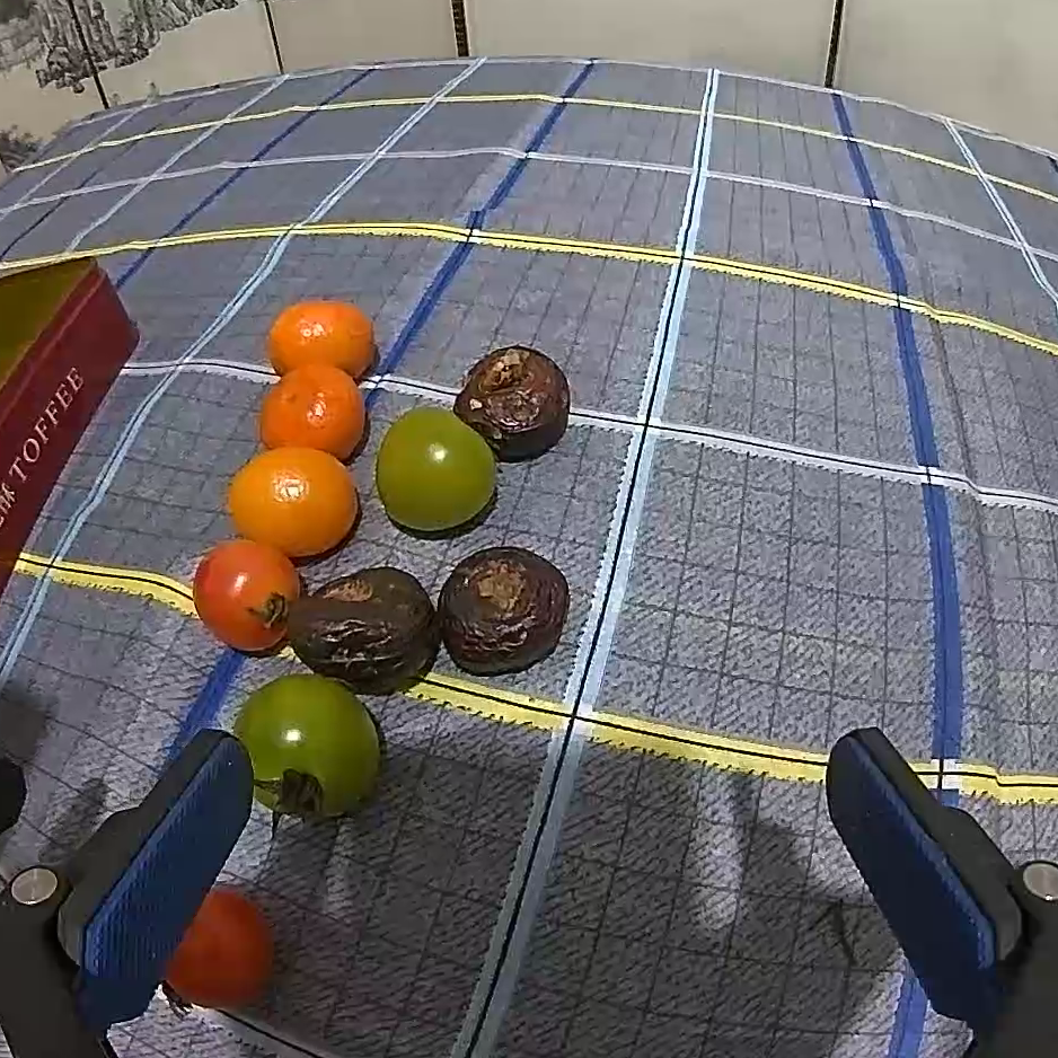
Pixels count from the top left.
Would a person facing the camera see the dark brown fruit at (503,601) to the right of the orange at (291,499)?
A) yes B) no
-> B) no
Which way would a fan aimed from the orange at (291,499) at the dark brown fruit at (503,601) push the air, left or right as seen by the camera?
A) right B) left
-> A) right
